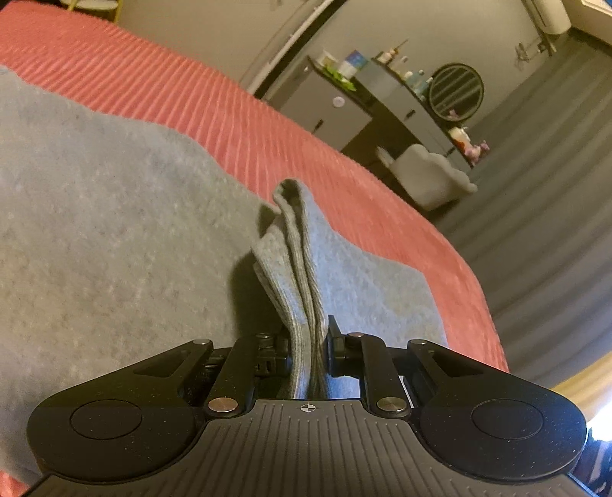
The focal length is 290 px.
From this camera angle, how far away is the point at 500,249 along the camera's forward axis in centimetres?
125.3

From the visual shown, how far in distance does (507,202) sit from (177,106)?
161.3 cm

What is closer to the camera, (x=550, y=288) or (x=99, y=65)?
(x=99, y=65)

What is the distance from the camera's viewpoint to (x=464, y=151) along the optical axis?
1.691m

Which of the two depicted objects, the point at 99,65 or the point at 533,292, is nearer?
the point at 99,65

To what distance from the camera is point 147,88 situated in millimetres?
307

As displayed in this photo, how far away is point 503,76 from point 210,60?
202.3 cm

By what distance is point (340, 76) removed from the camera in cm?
141.6

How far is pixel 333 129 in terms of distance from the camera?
4.830 ft

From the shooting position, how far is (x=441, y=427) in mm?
51

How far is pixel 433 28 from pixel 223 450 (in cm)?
207.3

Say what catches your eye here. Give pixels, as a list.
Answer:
- pants [115,229]

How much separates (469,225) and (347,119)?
36.00 inches

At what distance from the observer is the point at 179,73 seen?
0.377m

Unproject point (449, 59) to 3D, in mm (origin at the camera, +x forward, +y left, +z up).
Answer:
(1413, -947, 1276)

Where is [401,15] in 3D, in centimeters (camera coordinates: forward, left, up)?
(123.3, -58.4, 144.0)

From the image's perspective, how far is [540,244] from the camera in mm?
1067

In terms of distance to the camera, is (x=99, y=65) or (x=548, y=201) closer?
(x=99, y=65)
